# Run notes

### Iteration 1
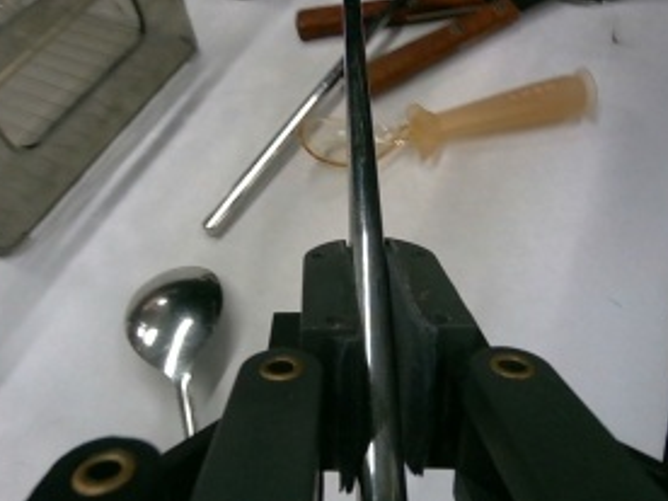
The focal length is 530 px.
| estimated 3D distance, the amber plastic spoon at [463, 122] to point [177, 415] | 6.4 inches |
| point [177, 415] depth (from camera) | 7.0 inches |

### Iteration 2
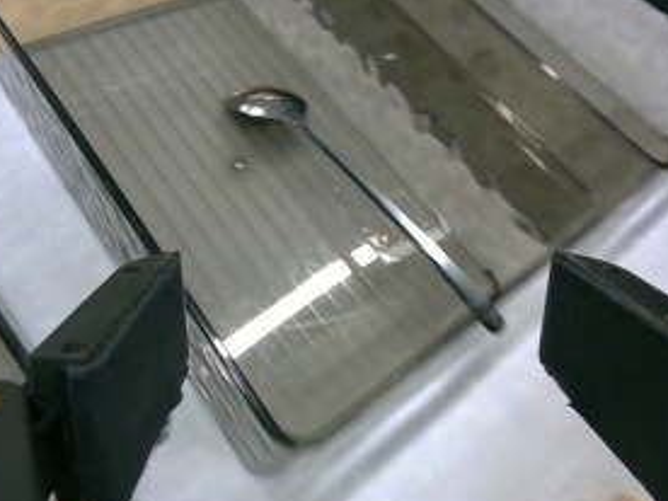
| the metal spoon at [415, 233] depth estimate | 10.4 inches |
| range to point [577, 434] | 9.3 inches |
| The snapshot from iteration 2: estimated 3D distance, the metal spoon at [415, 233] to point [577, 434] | 4.6 inches |
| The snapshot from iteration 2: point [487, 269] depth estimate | 10.4 inches |
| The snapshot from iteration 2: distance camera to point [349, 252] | 10.0 inches |
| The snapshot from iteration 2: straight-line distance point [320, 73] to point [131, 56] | 4.1 inches |
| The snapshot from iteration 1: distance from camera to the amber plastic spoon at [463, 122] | 8.9 inches |
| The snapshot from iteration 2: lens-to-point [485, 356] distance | 9.6 inches |
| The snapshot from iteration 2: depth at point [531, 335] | 10.1 inches |
